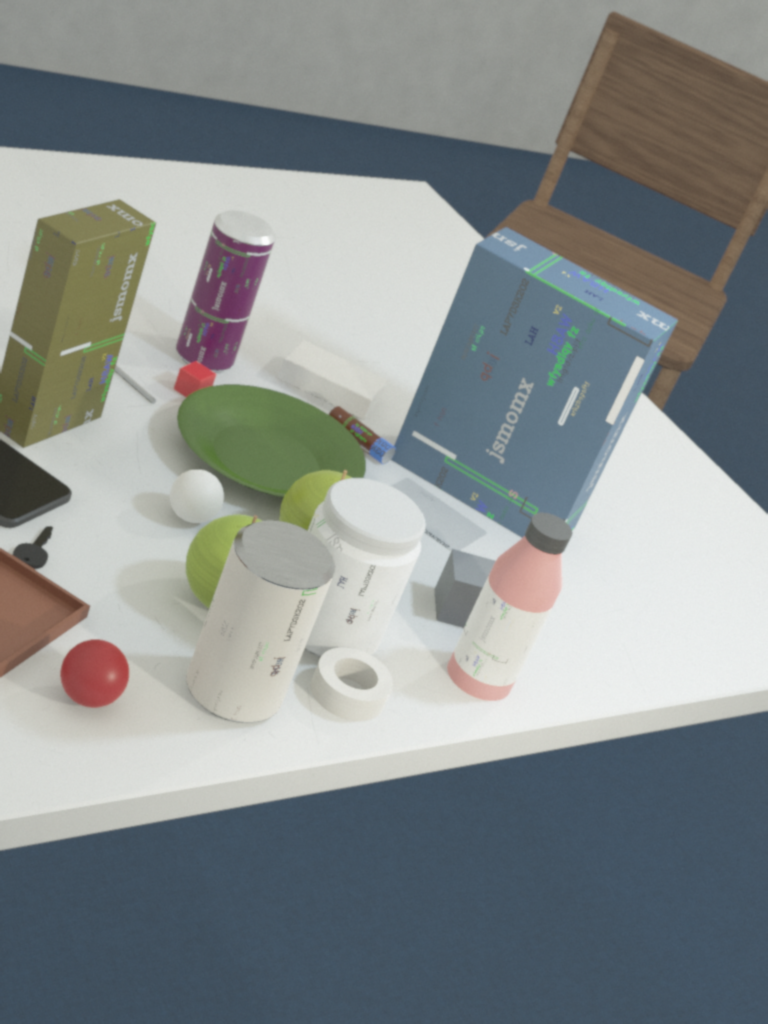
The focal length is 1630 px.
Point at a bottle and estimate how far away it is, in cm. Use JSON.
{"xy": [511, 611], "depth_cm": 112.0}
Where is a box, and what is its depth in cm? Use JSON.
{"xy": [529, 384], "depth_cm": 130.4}
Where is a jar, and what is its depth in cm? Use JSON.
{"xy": [365, 562], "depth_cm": 108.8}
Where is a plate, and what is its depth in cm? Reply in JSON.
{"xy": [266, 437], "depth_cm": 134.6}
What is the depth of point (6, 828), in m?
0.93
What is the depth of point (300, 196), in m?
1.78
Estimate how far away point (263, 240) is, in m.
1.34
